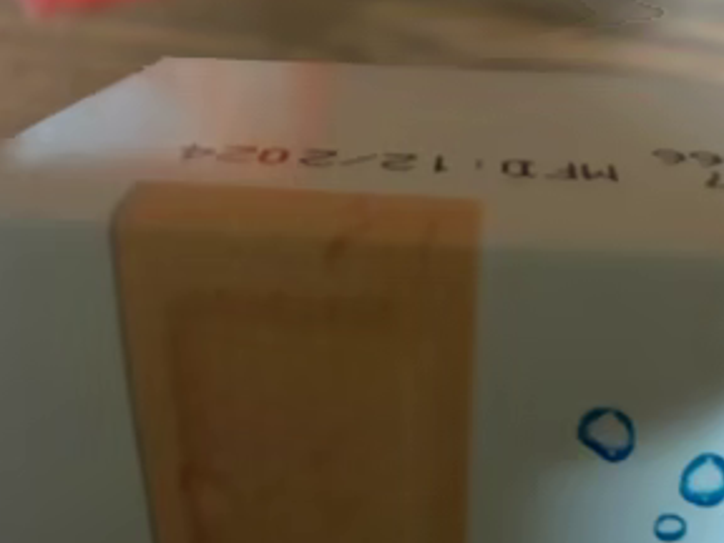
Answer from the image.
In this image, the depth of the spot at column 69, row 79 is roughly 0.223 meters.
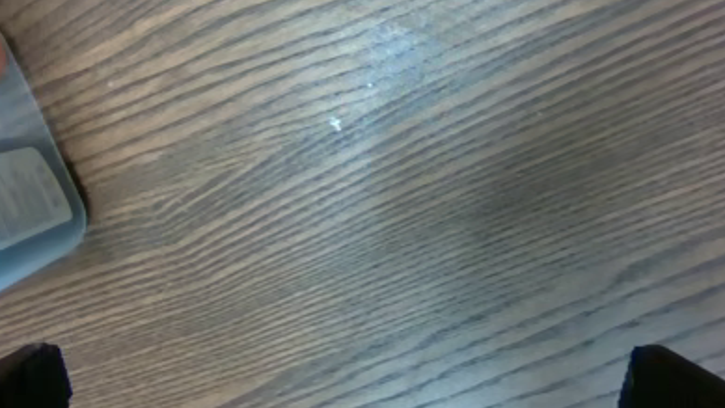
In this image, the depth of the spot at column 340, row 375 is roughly 0.267 meters.
